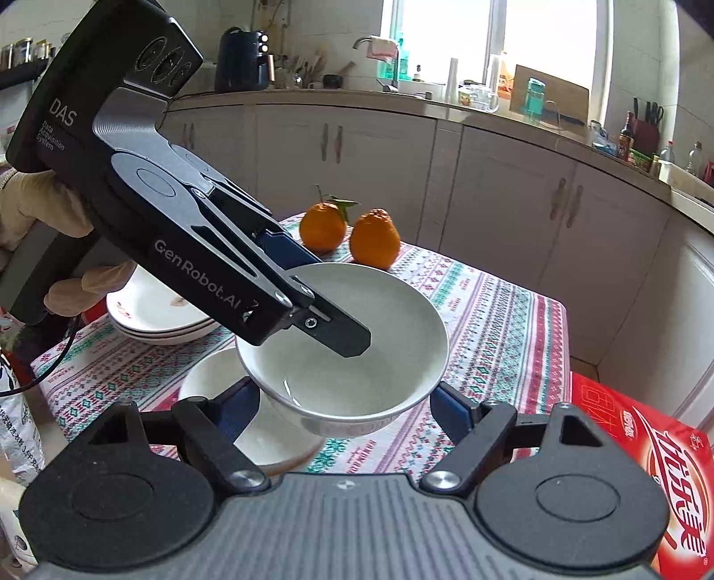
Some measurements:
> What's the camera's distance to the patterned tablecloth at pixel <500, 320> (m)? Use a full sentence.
The patterned tablecloth at pixel <500, 320> sits 0.453 meters from the camera.
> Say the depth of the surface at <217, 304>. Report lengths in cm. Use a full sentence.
The estimated depth of the surface at <217, 304> from the camera is 9.7 centimeters.
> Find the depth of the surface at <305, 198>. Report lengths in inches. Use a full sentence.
Along the camera's viewing axis, the surface at <305, 198> is 51.7 inches out.
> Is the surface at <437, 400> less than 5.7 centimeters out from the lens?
No.
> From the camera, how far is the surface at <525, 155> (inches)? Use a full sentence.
The camera is separated from the surface at <525, 155> by 33.3 inches.
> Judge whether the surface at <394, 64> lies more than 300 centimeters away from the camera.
No.
